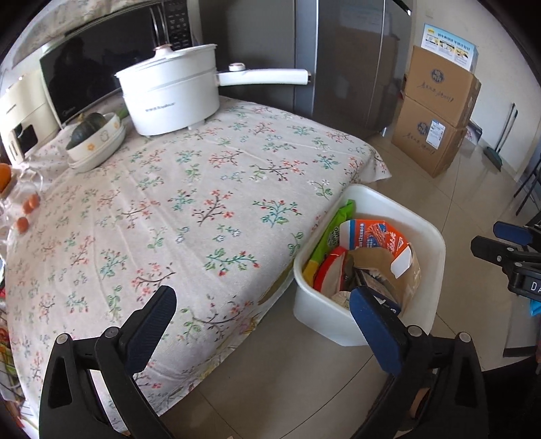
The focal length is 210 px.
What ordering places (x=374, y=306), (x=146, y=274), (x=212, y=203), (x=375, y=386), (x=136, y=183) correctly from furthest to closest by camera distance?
(x=375, y=386) → (x=136, y=183) → (x=212, y=203) → (x=146, y=274) → (x=374, y=306)

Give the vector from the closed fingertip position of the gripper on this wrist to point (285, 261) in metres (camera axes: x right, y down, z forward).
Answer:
(0.023, 0.003, 0.099)

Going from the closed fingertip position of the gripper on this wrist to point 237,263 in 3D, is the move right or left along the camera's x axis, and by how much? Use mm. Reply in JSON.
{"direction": "left", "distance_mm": 28}

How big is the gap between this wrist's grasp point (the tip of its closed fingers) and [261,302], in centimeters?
10.6

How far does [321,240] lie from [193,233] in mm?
186

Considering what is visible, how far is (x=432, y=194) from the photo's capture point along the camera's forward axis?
2.484 feet

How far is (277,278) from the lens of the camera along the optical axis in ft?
0.754

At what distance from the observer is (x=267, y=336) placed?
0.442 m

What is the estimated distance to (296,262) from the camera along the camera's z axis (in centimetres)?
24.5

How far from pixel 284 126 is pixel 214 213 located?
26.2 centimetres

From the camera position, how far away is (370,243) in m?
0.367

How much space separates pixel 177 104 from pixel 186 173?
179mm

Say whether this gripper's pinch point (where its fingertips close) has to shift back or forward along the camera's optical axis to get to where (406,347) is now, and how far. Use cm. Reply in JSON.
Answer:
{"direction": "back", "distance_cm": 7.5}

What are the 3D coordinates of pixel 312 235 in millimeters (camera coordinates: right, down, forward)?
(62, 10, 264)

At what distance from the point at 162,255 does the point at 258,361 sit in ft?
1.135

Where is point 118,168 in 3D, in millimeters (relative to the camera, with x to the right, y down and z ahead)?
(-308, -125, 345)

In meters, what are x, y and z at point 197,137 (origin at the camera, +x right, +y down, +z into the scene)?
(-0.139, -0.189, 0.387)

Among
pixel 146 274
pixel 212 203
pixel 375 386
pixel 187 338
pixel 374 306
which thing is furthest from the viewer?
pixel 375 386

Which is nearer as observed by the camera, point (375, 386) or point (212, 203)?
point (212, 203)

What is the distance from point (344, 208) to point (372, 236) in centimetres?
7.7

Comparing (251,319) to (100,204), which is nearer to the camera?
(251,319)

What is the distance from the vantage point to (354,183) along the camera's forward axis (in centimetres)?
32.4

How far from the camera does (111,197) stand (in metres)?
0.295

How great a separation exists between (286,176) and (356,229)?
0.567 ft

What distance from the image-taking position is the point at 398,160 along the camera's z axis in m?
0.903

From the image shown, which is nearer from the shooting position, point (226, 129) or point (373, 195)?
point (373, 195)

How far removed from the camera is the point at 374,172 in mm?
359
